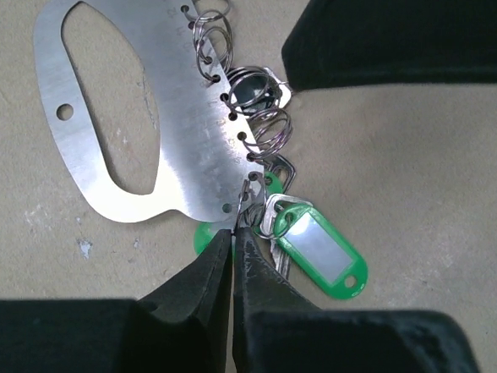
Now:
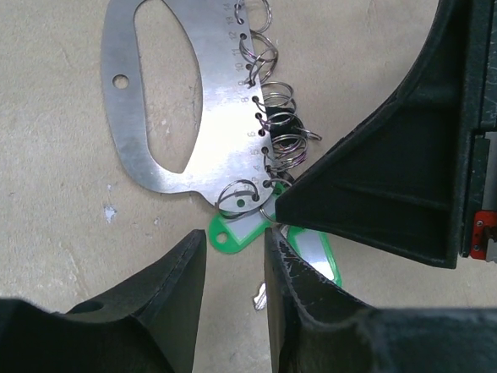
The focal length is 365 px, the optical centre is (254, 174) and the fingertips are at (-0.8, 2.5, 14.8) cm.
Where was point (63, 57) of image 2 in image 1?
[0, 96]
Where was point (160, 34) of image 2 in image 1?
[91, 34]
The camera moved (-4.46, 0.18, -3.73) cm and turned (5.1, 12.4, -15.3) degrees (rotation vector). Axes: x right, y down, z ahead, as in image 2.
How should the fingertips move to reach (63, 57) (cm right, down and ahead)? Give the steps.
Match in image 1: (0, 96)
Lens distortion: small
Corrected for the turn = (0, 96) rotated by (-5.1, -12.4, 15.3) degrees = (-97, 31)
Shift in x = -97 − 63 = -160 px
Pixels from centre = -97 − 254 = -351 px
Depth = (focal length × move right − pixels from centre × move ahead) / shift = (365 × (-4.46) − (-351) × (-3.73)) / (-160) = (-1627.9 − 1309.23) / (-160) = -2937.13 / (-160) = 18.4 cm
Right of the camera = (x − centre x) × depth / focal length = (63 − 254) × 18.4 / 365 = -9.6 cm
Down from the camera = (y − centre y) × depth / focal length = (57 − 174) × 18.4 / 365 = -5.9 cm
From the fingertips = (right, down, depth) − fingertips = (-9.6, -5.9, 18.4) − (-0.8, 2.5, 14.8) = (-8.8, -8.4, 3.6) cm
Between the fingers? no
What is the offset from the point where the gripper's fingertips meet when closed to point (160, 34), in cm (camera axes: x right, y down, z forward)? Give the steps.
Match in image 1: (91, 34)
Lens distortion: small
Corrected for the turn = (91, 34) rotated by (-5.1, -12.4, 15.3) degrees = (39, 4)
Shift in x = 39 − 160 = -121 px
Pixels from centre = 39 − 254 = -215 px
Depth = (focal length × move right − pixels from centre × move ahead) / shift = (365 × (-4.46) − (-215) × (-3.73)) / (-121) = (-1627.9 − 801.95) / (-121) = -2429.85 / (-121) = 20.1 cm
Right of the camera ≈ -5.3 cm
Down from the camera ≈ -7.8 cm
From the fingertips = (right, down, depth) − fingertips = (-5.3, -7.8, 20.1) − (-0.8, 2.5, 14.8) = (-4.5, -10.3, 5.3) cm
Between the fingers? no
